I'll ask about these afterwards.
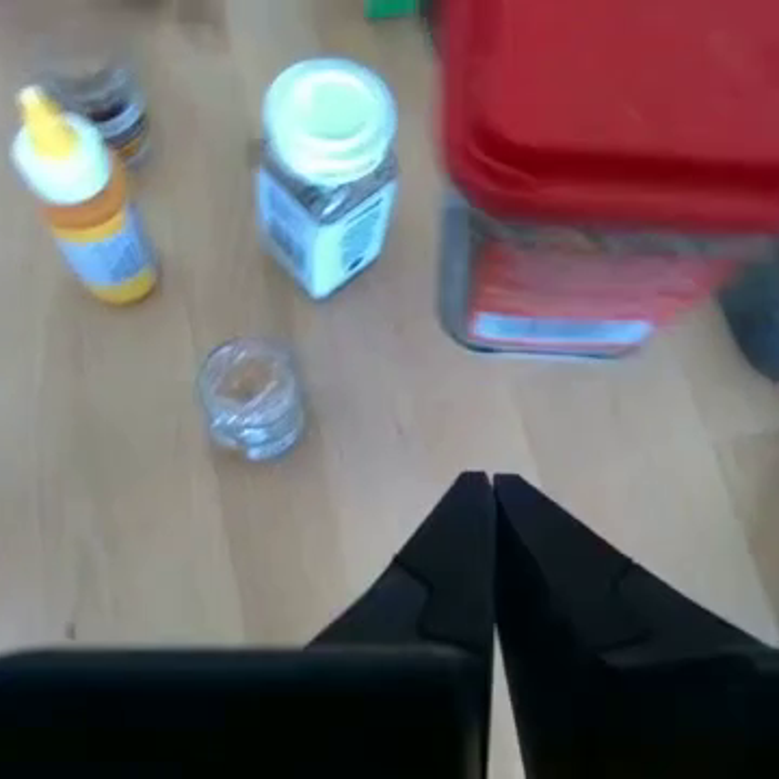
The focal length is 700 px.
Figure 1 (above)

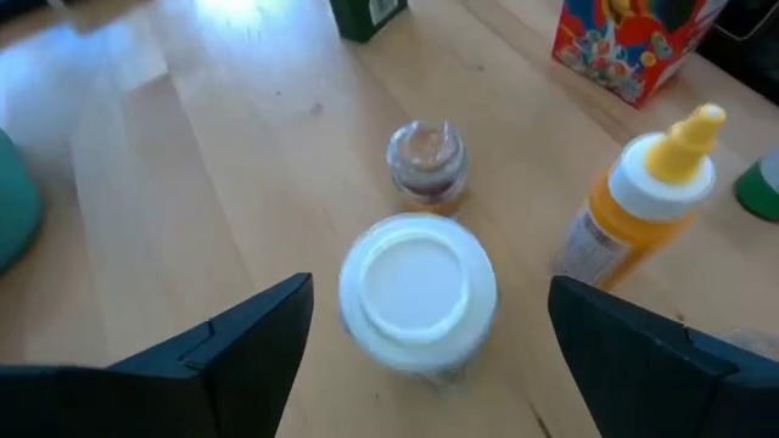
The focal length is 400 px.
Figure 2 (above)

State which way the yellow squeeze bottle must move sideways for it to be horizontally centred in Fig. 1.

Right

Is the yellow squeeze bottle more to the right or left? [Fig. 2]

Right

